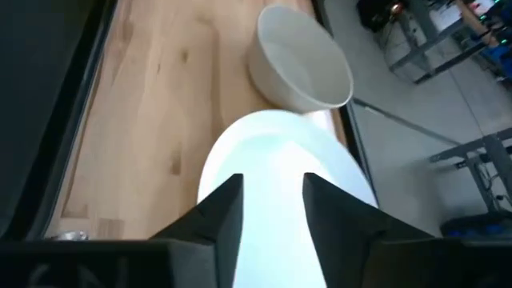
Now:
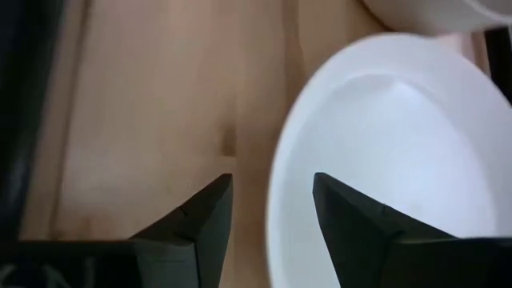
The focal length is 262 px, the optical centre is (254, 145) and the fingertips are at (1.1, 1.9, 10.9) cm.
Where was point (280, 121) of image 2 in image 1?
[207, 156]
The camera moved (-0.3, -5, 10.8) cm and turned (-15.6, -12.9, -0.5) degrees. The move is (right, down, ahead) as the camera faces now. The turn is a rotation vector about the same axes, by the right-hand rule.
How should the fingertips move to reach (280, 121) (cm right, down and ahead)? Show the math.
Same point in image 1: (207, 156)
Lens distortion: small
With the camera's turn undone = (207, 156) rotated by (15.6, 12.9, 0.5) degrees = (267, 83)
Parallax in y = 83 - 121 = -38 px
Pixels from centre = 83 - 145 = -62 px
Depth = (focal length * move down - pixels from centre * move ahead) / parallax = (262 * (-5) - (-62) * 10.8) / (-38) = (-1310 - (-669.6)) / (-38) = -640.4 / (-38) = 16.9 cm
Right of the camera = (x - centre x) * depth / focal length = (280 - 254) * 16.9 / 262 = 1.7 cm
Down from the camera = (y - centre y) * depth / focal length = (121 - 145) * 16.9 / 262 = -1.5 cm
Offset = (right, down, depth) - fingertips = (1.7, -1.5, 16.9) - (1.1, 1.9, 10.9) = (0.6, -3.4, 6.0) cm
Would closing now pinch that exact spot? no
